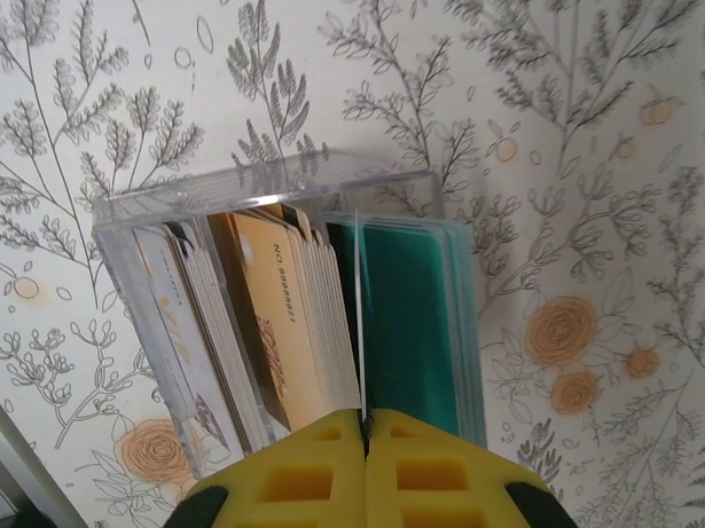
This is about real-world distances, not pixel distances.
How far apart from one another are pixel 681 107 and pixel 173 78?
206mm

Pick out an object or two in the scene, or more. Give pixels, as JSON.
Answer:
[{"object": "tray", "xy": [264, 178]}]

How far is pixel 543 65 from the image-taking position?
6.85 inches

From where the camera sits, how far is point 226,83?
0.532ft

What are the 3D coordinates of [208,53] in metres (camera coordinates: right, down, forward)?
(-0.051, -0.075, 0.158)

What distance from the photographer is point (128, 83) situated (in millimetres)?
158

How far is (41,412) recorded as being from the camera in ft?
0.654

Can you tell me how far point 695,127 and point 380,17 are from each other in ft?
0.479

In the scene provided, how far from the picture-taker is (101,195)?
17.0cm

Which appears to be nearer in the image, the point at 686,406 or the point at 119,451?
the point at 119,451

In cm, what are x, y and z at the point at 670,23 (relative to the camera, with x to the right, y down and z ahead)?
(12.6, -9.6, 17.4)

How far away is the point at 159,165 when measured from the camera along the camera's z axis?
0.555ft

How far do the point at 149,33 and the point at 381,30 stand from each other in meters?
0.081

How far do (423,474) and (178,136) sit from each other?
0.146 metres

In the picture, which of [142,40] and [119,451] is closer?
[142,40]

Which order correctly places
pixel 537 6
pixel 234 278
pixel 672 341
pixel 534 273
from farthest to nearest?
pixel 672 341 → pixel 534 273 → pixel 537 6 → pixel 234 278

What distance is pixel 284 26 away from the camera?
0.519 feet

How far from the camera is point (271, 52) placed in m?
0.161
